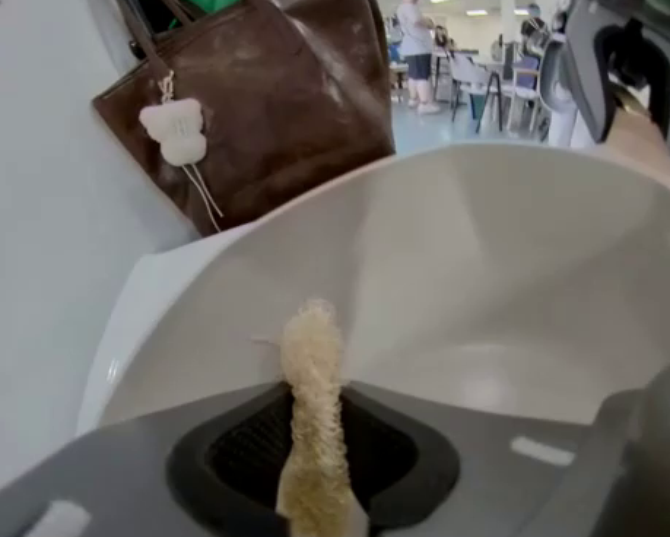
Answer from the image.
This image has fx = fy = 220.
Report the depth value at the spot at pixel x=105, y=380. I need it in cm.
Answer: About 9.2cm.
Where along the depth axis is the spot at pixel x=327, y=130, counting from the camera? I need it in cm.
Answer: Approximately 24.5cm.
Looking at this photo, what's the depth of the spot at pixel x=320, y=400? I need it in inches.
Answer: Somewhere near 3.2in.
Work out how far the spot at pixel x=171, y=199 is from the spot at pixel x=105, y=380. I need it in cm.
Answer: Approximately 26.4cm.
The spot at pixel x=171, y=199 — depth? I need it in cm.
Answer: It's roughly 26.3cm from the lens.
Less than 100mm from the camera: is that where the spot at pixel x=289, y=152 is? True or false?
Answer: false
